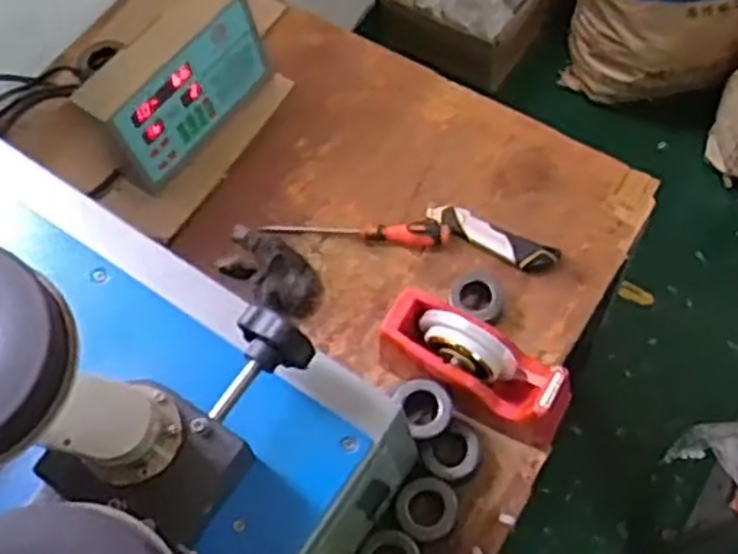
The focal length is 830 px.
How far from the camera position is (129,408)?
55.8 cm

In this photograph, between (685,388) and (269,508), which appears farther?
(685,388)

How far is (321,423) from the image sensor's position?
69.4cm

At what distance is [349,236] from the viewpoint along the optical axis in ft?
3.22

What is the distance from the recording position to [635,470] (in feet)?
4.57

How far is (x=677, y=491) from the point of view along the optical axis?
1.46 metres

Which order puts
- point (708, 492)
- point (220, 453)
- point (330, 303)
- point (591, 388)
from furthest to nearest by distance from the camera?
1. point (591, 388)
2. point (708, 492)
3. point (330, 303)
4. point (220, 453)

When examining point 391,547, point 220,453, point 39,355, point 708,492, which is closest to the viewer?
point 39,355

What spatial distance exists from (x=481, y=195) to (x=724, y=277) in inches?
33.31

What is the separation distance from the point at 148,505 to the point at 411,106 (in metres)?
0.62

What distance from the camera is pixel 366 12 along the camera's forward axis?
179.7 centimetres

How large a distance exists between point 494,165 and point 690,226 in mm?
832

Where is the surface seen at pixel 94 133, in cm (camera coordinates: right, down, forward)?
(-33.8, -17.7, 105.1)

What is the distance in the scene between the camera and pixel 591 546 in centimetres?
139.5

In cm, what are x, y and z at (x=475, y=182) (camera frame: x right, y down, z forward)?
(12.9, -11.3, 98.6)

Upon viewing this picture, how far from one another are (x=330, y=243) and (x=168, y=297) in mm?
286

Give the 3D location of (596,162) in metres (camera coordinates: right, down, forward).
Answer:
(0.282, -0.141, 1.002)

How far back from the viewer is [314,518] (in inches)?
26.28

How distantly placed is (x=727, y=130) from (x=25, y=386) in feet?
4.88

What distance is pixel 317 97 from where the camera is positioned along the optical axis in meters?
1.07

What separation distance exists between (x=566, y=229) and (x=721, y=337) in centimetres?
75.6

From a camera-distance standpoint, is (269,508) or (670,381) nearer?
(269,508)

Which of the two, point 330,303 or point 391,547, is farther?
point 330,303
